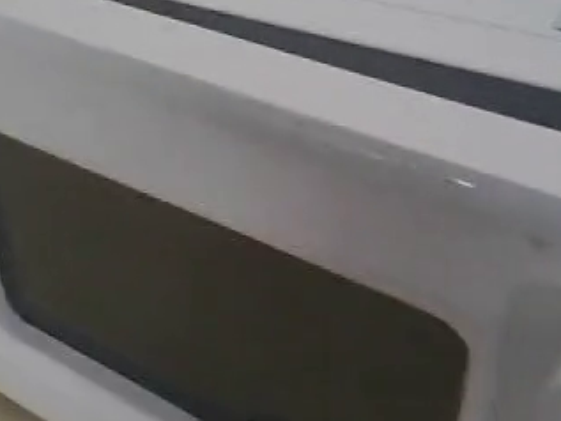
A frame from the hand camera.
Question: Which of the surface at column 137, row 312 and the surface at column 20, row 365 is at the greater distance from the camera?
(A) the surface at column 20, row 365
(B) the surface at column 137, row 312
Answer: (A)

Question: Which of the surface at column 176, row 299 and the surface at column 496, row 82 is at the greater distance from the camera?
(A) the surface at column 496, row 82
(B) the surface at column 176, row 299
Answer: (B)

Question: Which of the surface at column 105, row 269 and the surface at column 384, row 287 is at the greater distance from the camera?
(A) the surface at column 105, row 269
(B) the surface at column 384, row 287
Answer: (A)

Question: Let me know the depth of the surface at column 131, row 273.
(A) 17.1 cm
(B) 34.2 cm
Answer: (B)

Question: How far apart are the surface at column 105, row 269 and the surface at column 176, row 299 in real space, point to point?
(A) 3.7 cm
(B) 1.0 cm
(C) 0.5 cm
(D) 2.0 cm
Answer: (A)

Question: I want to know how far the surface at column 137, row 312 is from the surface at column 496, row 82.
(A) 17.8 cm
(B) 73.8 cm
(C) 8.8 cm
(D) 36.3 cm
Answer: (A)

Question: What's the as-the-crow-flies distance from the surface at column 20, row 365 to the surface at column 384, row 287?
(A) 37.4 cm
(B) 23.9 cm
(C) 15.3 cm
Answer: (B)

